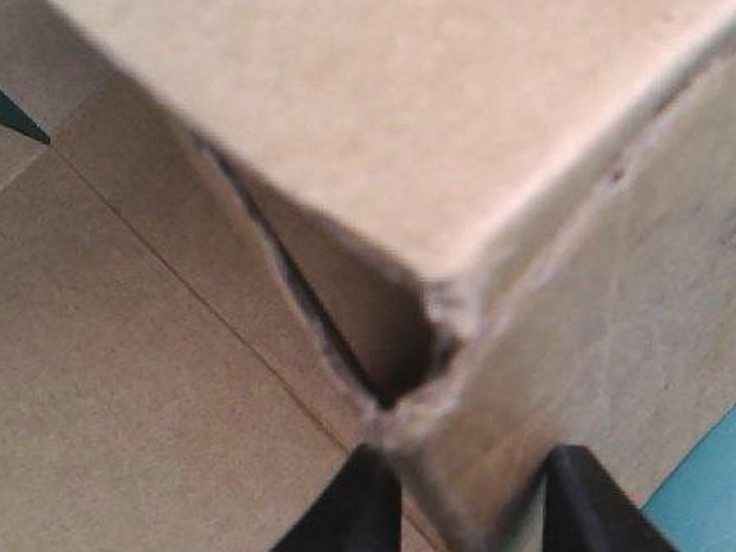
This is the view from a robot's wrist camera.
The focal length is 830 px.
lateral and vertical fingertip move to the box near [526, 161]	right 0.2 inches, up 2.3 inches
